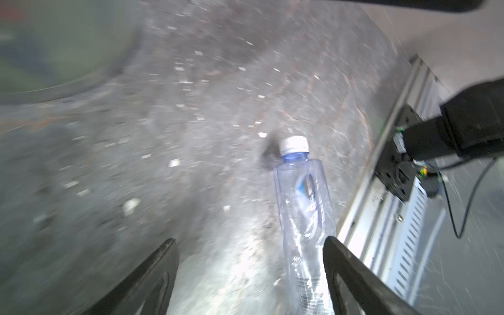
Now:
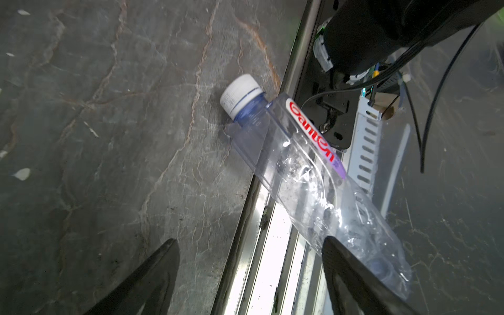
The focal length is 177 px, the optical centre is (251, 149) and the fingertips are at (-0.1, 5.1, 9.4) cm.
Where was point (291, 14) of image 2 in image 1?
[381, 114]
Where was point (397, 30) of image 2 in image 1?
[455, 147]
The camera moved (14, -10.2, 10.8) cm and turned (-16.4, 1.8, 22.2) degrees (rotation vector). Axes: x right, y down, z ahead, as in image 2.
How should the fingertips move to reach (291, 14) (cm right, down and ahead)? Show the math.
Same point in image 1: (381, 114)
Lens distortion: small
With the camera's turn undone = (381, 114) rotated by (16.4, -1.8, -22.2) degrees = (355, 5)
Disparity in x = 355 - 291 = 64 px
Pixels from centre = 355 - 251 = 104 px
Depth = (focal length × move right - pixels from centre × move ahead) / disparity = (177 × 14 - 104 × 10.8) / 64 = (2478 - 1123.2) / 64 = 1354.8 / 64 = 21.2 cm
Right of the camera ≈ 4.8 cm
Down from the camera ≈ -15.2 cm
From the fingertips = (right, down, depth) - fingertips = (4.8, -15.2, 21.2) - (-0.1, 5.1, 9.4) = (4.9, -20.3, 11.8) cm
Between the fingers? no
